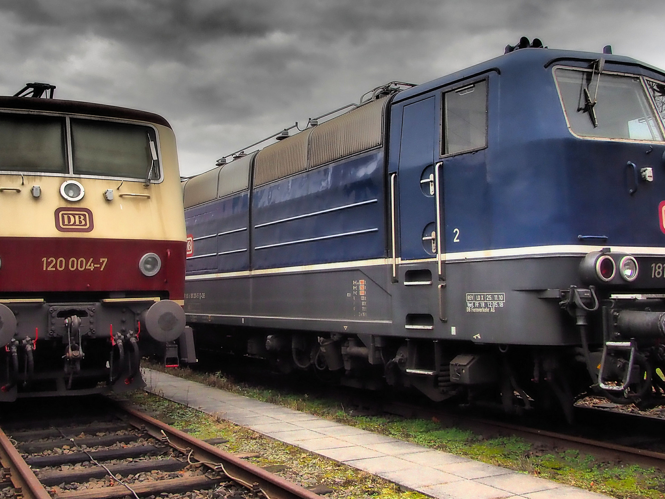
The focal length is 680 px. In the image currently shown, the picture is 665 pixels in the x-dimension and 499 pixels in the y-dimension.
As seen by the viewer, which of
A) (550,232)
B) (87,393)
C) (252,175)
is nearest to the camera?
(550,232)

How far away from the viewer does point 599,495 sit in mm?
5133

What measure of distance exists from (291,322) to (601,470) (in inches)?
177

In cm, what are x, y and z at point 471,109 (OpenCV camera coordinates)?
(137, -138, 677)

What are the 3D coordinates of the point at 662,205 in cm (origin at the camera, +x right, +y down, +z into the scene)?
(300, -40, 636)

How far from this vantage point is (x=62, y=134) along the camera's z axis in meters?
7.61

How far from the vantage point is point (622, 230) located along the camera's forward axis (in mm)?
6122

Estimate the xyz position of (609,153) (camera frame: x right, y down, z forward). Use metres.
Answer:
(2.47, -0.86, 6.19)

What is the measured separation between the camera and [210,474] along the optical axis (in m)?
5.55

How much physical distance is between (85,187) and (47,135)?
2.48 feet

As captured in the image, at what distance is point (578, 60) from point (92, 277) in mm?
5455

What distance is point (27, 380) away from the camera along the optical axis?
273 inches

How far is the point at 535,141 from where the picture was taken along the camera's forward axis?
611 centimetres

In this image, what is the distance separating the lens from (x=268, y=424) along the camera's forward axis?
25.3 feet

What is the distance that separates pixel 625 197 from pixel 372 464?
3.26 meters

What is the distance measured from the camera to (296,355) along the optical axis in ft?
32.3

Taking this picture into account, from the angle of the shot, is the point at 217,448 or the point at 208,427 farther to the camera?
the point at 208,427

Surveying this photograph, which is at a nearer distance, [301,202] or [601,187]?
[601,187]

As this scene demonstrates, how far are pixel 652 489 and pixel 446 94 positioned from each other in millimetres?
4042

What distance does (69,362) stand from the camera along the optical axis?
7013 mm

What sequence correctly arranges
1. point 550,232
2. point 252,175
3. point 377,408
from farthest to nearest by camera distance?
point 252,175 > point 377,408 > point 550,232

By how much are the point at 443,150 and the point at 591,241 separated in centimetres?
175

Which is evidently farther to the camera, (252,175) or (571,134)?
(252,175)
